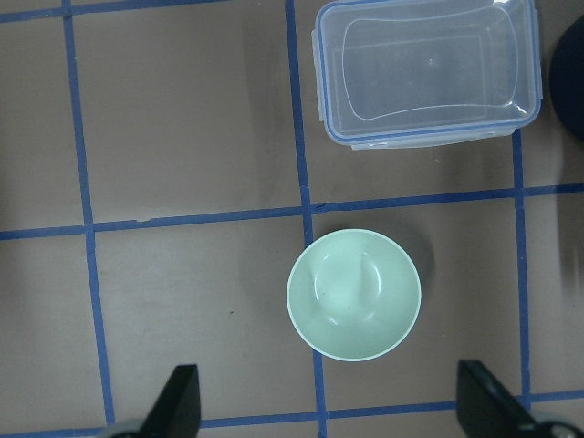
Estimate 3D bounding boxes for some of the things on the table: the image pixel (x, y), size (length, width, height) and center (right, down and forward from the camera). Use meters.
1. light green bowl: [353, 295]; [0.132, 0.131, 0.051]; [0.063, 0.077, 0.454] m

